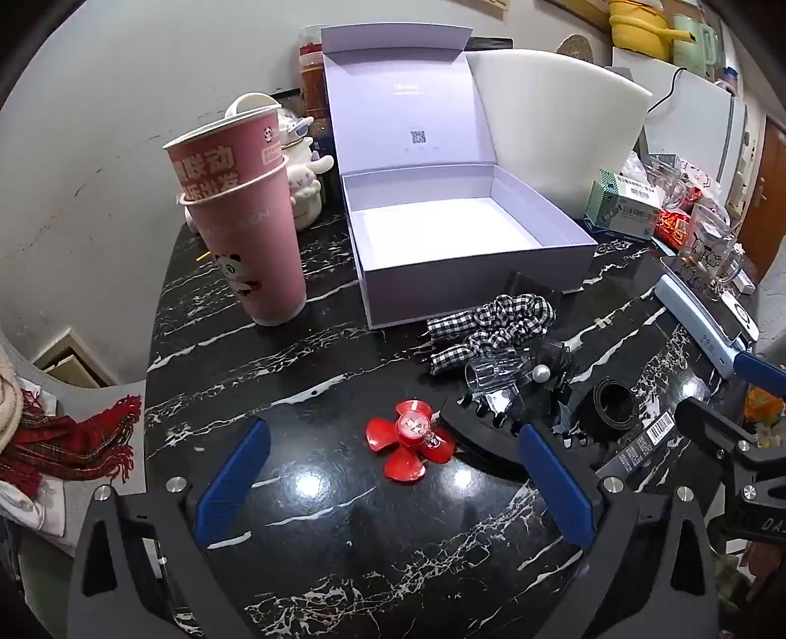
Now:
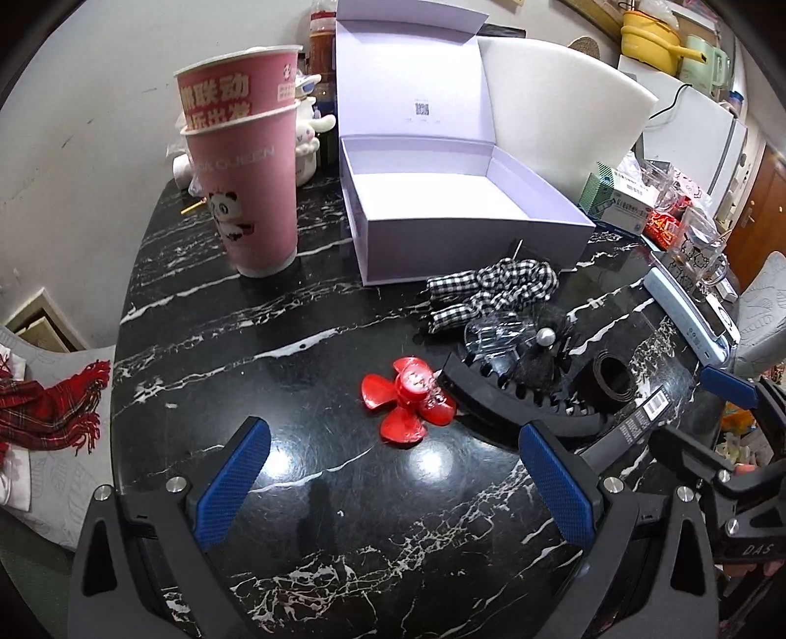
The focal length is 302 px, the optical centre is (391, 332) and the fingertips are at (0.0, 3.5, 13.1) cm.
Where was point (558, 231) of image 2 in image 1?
[559, 254]
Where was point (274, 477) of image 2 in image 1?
[292, 512]
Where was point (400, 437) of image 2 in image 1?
[402, 476]
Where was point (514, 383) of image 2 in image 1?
[510, 421]
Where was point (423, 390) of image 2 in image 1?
[418, 435]
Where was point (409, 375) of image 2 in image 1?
[407, 421]
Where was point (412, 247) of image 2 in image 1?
[413, 290]
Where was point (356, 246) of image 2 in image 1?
[362, 289]
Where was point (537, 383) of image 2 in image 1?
[533, 419]
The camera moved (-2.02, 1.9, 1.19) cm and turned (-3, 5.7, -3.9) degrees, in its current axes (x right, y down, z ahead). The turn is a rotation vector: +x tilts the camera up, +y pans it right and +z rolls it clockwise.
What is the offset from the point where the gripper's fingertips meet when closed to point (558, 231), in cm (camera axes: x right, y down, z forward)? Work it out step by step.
Same point in image 1: (559, 254)
Lens distortion: too large to triangulate
Estimated depth ~ 22.6 cm
Right of the camera ~ 14.7 cm
Down from the camera ~ -8.9 cm
Offset = (right, down, depth) - fingertips = (14.7, -8.9, 22.6) - (0.0, 3.5, 13.1) = (14.7, -12.4, 9.5) cm
Would closing now pinch that exact spot? no
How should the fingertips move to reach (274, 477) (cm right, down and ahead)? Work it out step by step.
Same point in image 1: (292, 512)
Lens distortion: too large to triangulate
Estimated depth ~ 14.0 cm
Right of the camera ~ -6.3 cm
Down from the camera ~ 7.8 cm
Offset = (right, down, depth) - fingertips = (-6.3, 7.8, 14.0) - (0.0, 3.5, 13.1) = (-6.3, 4.3, 0.9) cm
Would closing now pinch that exact spot? no
